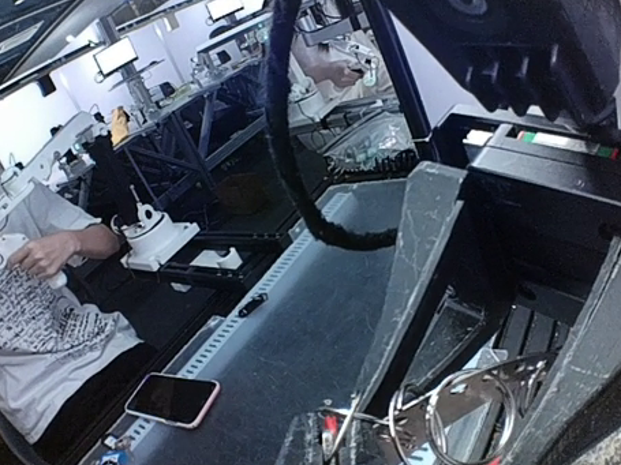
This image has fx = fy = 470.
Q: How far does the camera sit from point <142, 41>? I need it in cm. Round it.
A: 335 cm.
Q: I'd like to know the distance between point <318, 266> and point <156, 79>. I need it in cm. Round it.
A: 324 cm.
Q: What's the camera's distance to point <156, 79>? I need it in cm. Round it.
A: 346 cm.
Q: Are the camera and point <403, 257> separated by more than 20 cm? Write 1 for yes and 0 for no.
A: 0
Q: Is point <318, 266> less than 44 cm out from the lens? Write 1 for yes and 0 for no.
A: 0
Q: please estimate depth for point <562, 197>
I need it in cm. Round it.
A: 10 cm.
